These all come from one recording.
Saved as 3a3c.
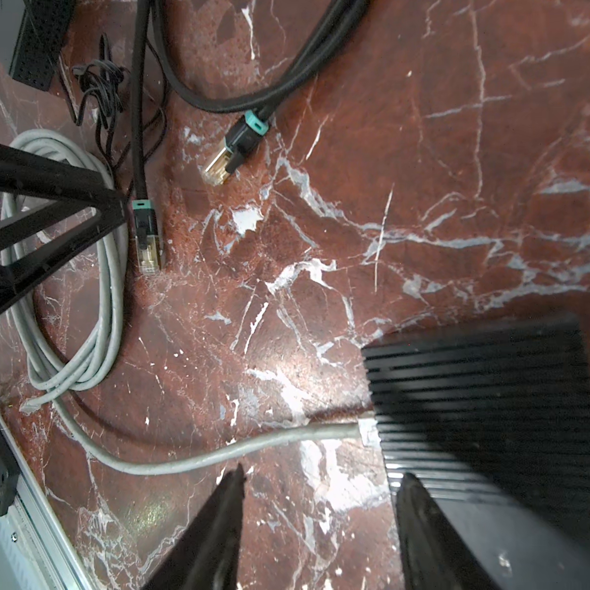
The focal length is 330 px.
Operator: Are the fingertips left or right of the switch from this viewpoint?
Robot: Left.
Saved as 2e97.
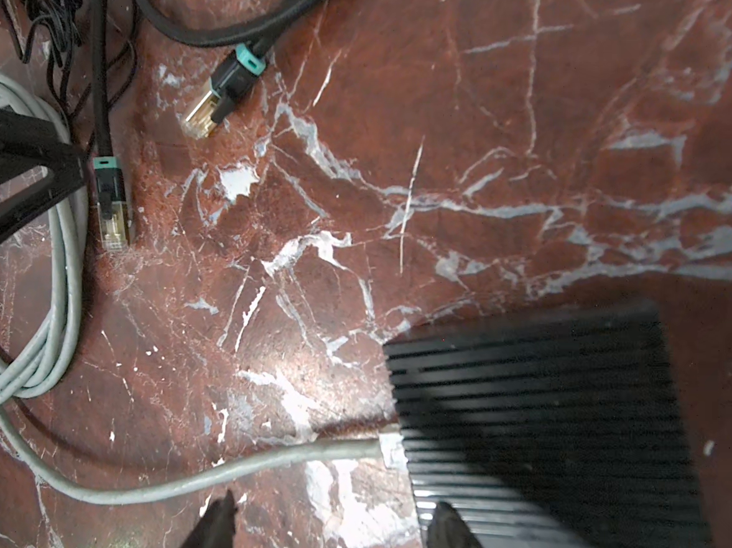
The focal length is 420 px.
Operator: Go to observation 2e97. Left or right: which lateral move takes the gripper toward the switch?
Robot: Right.
